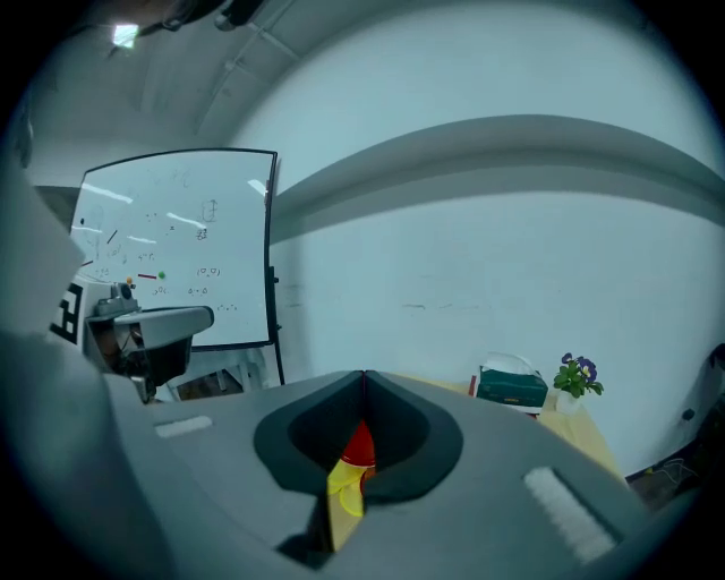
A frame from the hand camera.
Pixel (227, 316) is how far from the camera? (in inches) 22.3 inches.
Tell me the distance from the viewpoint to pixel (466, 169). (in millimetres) 443 millimetres.
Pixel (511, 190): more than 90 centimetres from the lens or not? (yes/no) No.
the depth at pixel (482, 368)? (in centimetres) 34.3 centimetres.
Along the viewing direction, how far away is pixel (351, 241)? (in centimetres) 66.8 centimetres.
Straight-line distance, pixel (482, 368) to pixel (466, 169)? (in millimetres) 589 millimetres.
